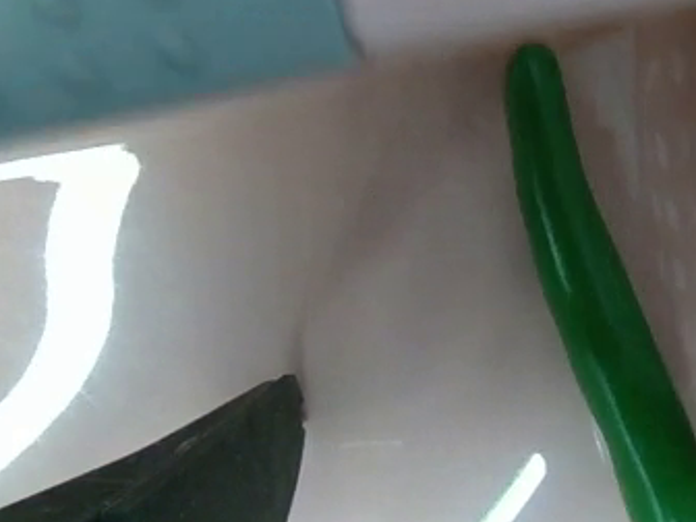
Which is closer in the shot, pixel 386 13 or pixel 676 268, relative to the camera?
pixel 386 13

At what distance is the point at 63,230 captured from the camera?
15.0 centimetres

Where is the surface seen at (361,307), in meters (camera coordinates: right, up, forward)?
(0.003, -0.008, 0.150)

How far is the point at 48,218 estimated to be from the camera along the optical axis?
14.9 centimetres

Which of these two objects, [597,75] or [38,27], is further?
[597,75]

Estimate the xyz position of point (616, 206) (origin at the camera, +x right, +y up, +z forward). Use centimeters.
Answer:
(4.3, 0.9, 14.1)

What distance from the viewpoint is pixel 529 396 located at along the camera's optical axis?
0.501ft

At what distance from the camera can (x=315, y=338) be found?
15.2 cm

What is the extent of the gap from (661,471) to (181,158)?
9.0 centimetres

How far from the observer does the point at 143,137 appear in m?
0.145

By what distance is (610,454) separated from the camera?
0.155 metres

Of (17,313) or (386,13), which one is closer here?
(386,13)

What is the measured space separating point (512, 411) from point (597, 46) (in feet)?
0.207

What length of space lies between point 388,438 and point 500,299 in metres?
0.031

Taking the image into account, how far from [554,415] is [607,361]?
0.019m

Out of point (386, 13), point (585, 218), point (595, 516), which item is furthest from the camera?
point (595, 516)

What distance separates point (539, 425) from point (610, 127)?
5.3 cm

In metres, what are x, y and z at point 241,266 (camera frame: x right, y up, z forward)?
(-0.016, -0.001, 0.149)

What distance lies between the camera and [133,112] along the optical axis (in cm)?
6.3

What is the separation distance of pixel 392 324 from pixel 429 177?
0.083ft

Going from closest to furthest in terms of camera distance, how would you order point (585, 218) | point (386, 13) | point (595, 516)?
point (386, 13) → point (585, 218) → point (595, 516)

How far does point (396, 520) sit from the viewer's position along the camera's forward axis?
0.527 ft

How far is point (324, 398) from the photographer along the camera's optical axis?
0.155 m
